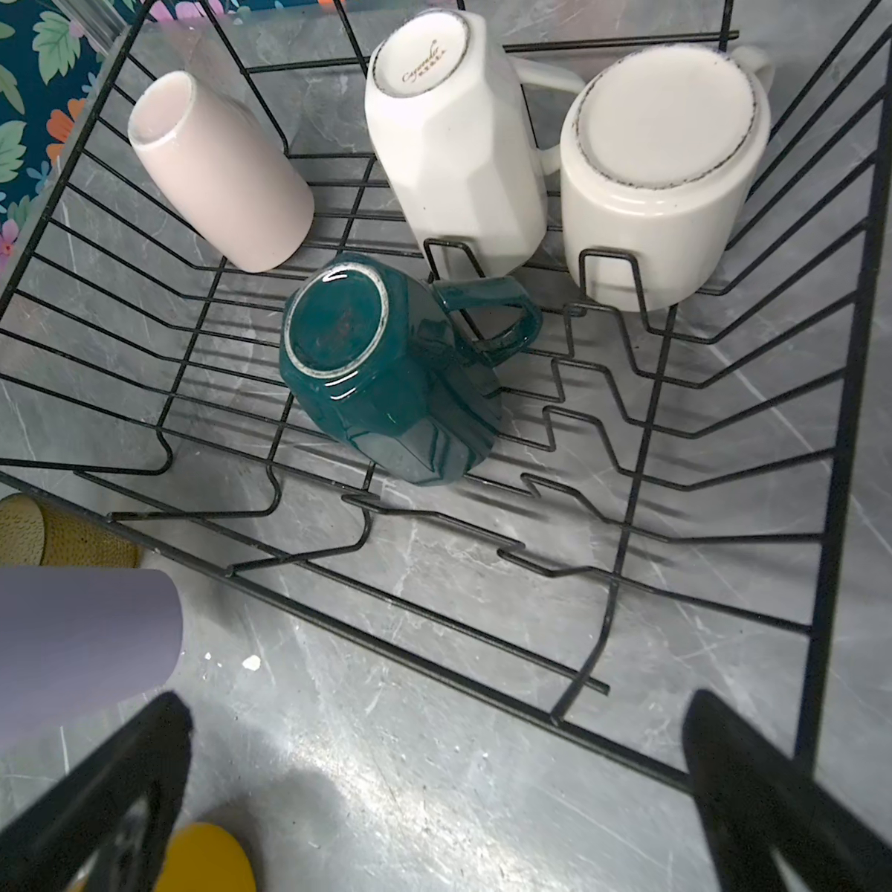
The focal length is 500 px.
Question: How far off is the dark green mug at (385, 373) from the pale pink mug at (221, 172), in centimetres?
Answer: Roughly 20.9 cm.

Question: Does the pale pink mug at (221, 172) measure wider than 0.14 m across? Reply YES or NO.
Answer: NO

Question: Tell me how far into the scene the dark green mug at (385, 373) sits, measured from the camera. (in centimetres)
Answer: Roughly 19.2 cm.

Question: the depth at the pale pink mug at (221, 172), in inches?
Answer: The depth is 12.2 in.

